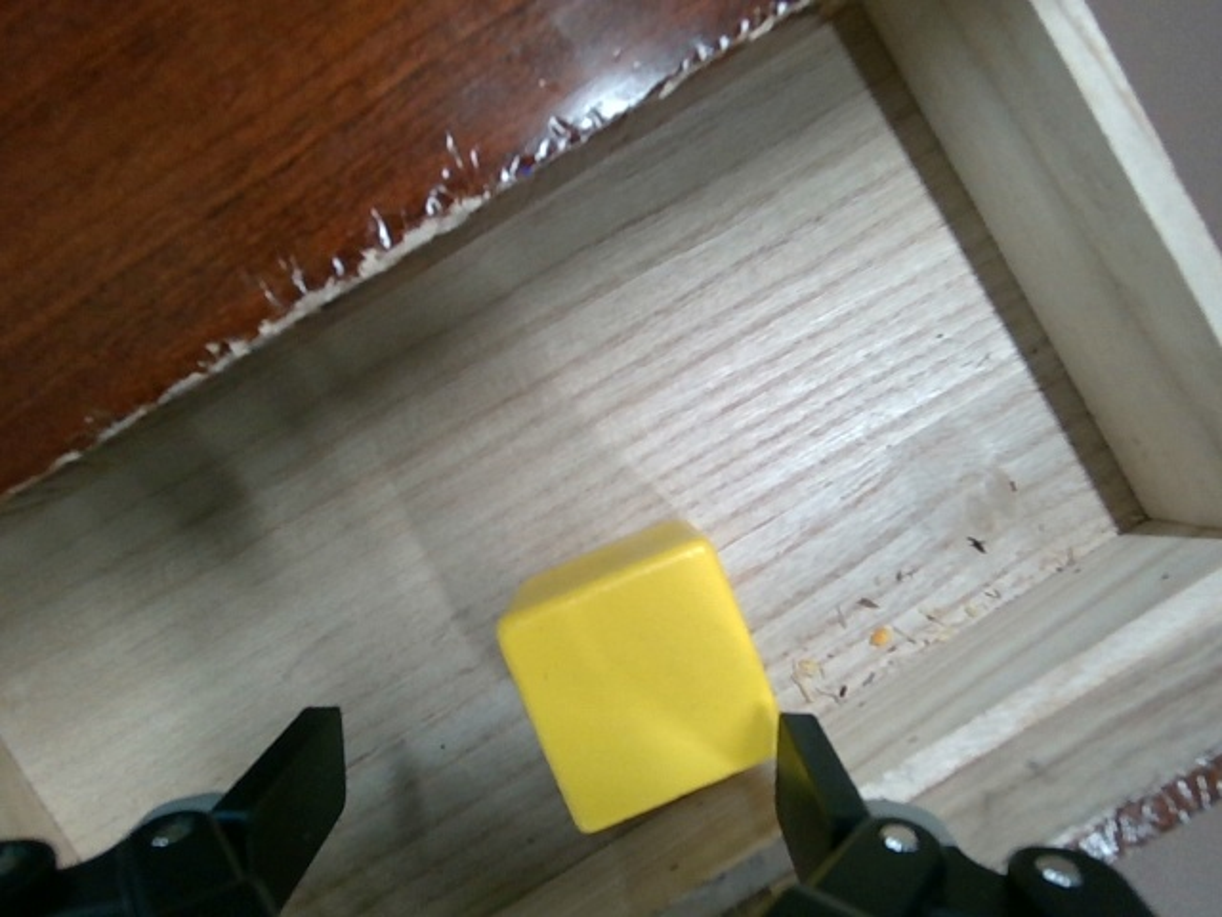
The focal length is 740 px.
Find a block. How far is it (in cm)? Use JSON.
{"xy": [625, 640], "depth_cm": 15.3}
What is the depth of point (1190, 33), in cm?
23.1
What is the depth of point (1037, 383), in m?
0.204
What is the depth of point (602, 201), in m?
0.199
